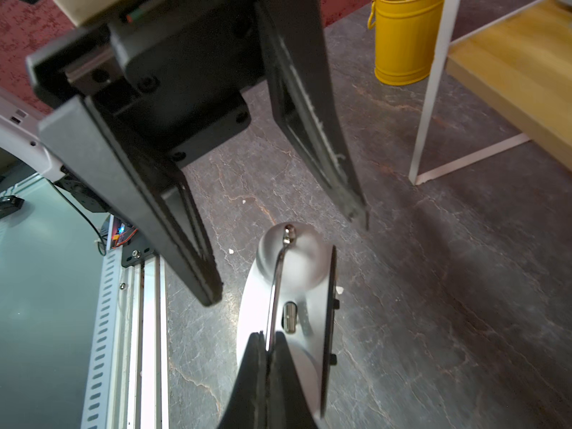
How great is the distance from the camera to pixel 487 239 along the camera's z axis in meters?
0.274

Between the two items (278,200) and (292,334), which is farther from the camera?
(278,200)

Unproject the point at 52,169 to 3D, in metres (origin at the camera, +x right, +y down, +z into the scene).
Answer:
(-0.291, -0.052, 0.274)

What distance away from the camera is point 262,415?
6.4 cm

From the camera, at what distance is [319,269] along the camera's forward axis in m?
0.115

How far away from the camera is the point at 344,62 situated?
1.563ft

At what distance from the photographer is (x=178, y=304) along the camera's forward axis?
1.102ft

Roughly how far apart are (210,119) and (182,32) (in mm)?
45

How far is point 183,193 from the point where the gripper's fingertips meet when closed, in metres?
0.077

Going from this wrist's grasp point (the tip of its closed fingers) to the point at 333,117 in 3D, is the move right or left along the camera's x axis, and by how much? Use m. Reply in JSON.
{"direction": "right", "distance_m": 0.023}

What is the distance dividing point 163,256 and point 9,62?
708mm

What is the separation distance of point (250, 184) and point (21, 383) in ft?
1.509

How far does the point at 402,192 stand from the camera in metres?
0.324

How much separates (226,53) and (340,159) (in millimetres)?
61

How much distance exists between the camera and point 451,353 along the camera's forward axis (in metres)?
0.240

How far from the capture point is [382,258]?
0.964 feet

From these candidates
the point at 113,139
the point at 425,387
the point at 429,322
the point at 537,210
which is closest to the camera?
the point at 113,139

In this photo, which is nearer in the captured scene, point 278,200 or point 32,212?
point 278,200

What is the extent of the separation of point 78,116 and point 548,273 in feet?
1.205

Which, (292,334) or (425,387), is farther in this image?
(425,387)

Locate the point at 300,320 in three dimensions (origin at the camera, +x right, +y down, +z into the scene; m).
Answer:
(0.006, 0.045, 0.111)

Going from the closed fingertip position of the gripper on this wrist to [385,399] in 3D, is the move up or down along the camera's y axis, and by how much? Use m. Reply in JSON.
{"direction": "down", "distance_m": 0.111}

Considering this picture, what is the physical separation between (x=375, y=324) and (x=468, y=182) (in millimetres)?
194

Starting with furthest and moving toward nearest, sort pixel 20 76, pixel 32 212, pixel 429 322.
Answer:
pixel 32 212 > pixel 20 76 > pixel 429 322

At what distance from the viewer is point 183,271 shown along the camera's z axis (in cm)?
8.0

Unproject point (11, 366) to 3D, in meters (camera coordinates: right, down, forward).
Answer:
(-0.450, 0.234, 0.361)

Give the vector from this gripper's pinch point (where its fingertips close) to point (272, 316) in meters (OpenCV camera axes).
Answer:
(0.001, -0.009, 0.006)
